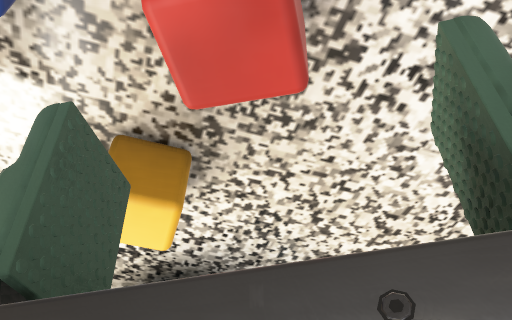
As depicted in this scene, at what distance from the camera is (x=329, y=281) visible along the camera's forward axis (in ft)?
0.213

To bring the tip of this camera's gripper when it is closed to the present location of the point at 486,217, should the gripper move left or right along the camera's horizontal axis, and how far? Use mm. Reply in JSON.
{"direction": "right", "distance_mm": 48}

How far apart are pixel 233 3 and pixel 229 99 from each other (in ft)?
0.128

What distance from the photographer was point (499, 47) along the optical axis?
9.8 centimetres

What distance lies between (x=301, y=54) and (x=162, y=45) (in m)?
0.048

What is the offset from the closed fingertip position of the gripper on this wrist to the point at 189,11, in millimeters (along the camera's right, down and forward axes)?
(-23, -36, 19)

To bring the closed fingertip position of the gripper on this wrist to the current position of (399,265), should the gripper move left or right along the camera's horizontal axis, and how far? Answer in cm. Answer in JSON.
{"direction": "right", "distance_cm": 1.9}

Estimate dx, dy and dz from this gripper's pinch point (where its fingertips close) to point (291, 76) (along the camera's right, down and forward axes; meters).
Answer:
(0.012, -0.018, 0.035)

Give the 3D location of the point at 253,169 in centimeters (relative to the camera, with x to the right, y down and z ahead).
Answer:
(-0.2, 0.6, 27.6)

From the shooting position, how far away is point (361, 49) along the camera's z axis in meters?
0.214

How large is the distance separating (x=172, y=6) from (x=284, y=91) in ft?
0.164

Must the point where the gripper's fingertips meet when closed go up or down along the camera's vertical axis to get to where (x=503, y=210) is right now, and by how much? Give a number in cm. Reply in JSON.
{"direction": "down", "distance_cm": 2.2}

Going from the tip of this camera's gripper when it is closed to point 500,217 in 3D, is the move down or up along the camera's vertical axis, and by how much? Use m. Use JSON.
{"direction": "down", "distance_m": 0.024}

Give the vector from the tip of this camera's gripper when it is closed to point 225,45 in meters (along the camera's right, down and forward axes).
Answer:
(-0.012, -0.027, 0.027)

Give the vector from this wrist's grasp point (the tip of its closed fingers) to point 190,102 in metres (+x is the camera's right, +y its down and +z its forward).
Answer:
(-0.026, -0.010, 0.046)

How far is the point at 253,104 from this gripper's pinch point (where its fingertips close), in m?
0.111

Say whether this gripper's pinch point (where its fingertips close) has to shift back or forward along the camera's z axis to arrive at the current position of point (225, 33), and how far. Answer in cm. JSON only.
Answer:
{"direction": "forward", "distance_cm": 2.4}

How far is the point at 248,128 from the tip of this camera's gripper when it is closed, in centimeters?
12.2

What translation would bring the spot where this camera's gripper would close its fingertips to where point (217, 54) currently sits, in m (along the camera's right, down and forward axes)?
(-0.015, -0.024, 0.030)

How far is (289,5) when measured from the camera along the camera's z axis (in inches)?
5.83
